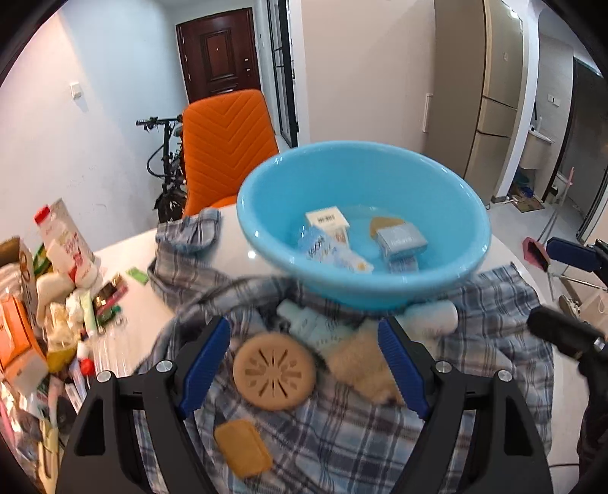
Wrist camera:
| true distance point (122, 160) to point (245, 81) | 285 centimeters. |
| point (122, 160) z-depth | 109 centimeters. |
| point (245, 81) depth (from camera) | 290 centimeters. |
